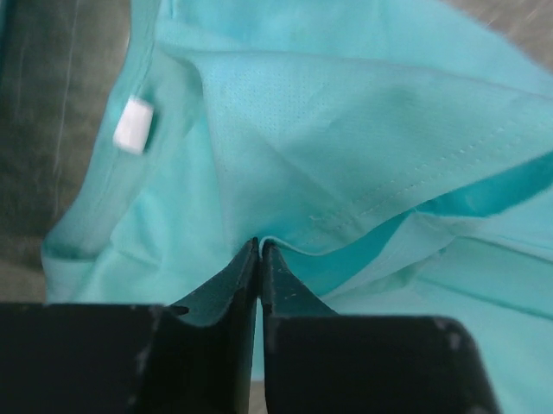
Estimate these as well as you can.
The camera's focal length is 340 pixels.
the white label side relative to gripper (left/right):
left
the teal cloth @ 371,135 left or right of hand:
right
jaw tips to the teal cloth @ 371,135 forward along the gripper's axis:
58 millimeters
